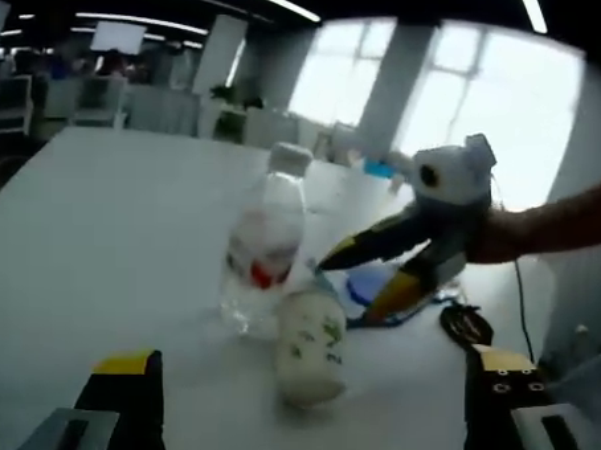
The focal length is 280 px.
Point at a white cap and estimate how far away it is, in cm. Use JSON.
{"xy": [289, 159], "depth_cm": 20.2}
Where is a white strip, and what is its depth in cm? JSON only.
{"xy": [289, 7], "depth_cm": 335.4}
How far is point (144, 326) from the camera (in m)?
0.22
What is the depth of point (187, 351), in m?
0.22
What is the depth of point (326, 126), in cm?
365.4
